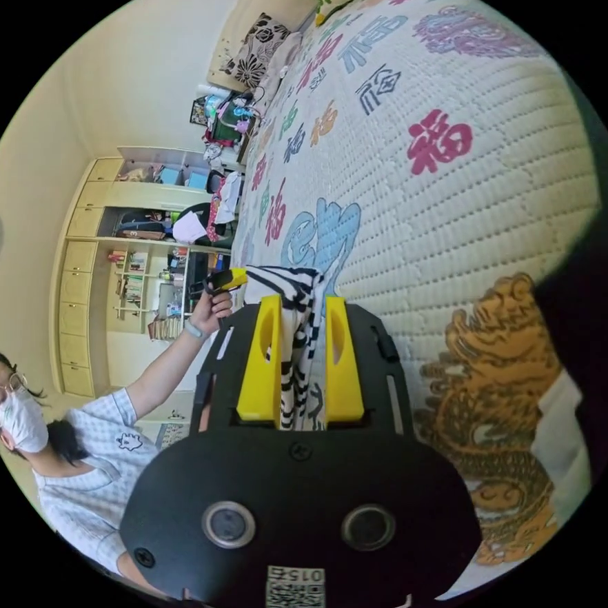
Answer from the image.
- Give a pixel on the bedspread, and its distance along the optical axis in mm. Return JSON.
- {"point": [454, 193], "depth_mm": 79}
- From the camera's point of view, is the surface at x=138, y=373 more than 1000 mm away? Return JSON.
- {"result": true}
